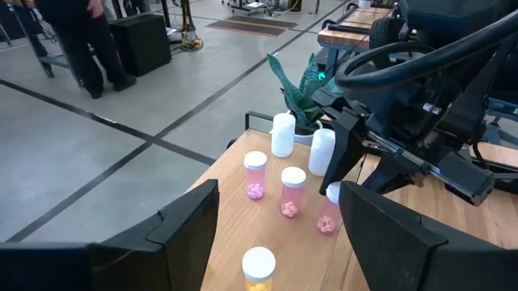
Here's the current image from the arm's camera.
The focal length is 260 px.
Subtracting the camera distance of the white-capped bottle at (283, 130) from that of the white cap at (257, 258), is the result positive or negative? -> negative
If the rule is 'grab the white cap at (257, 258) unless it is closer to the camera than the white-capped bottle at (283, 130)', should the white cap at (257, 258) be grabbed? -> no
